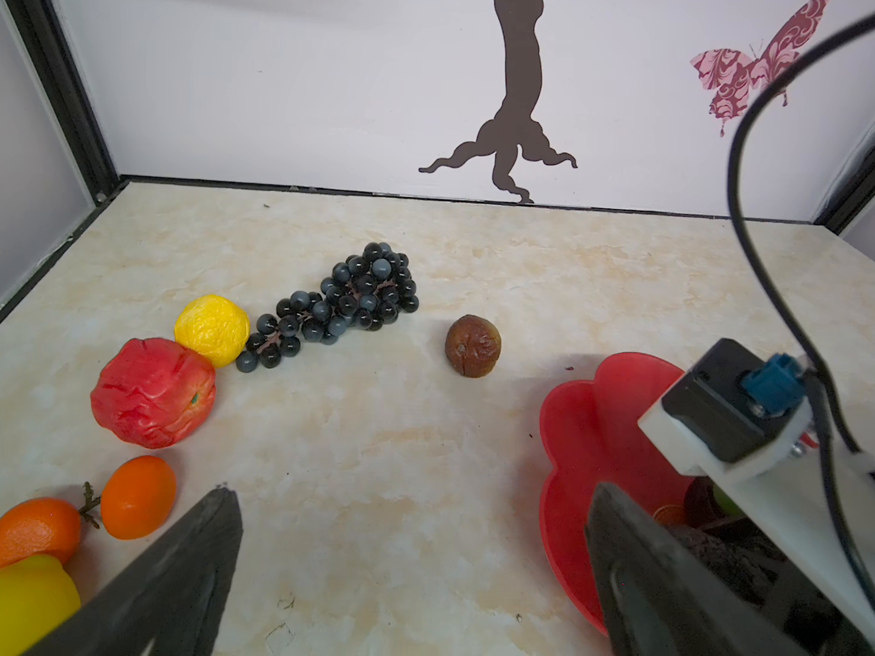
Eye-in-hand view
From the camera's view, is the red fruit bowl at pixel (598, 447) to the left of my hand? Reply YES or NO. NO
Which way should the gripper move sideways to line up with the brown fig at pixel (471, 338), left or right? right
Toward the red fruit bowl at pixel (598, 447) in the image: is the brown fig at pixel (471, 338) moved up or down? down
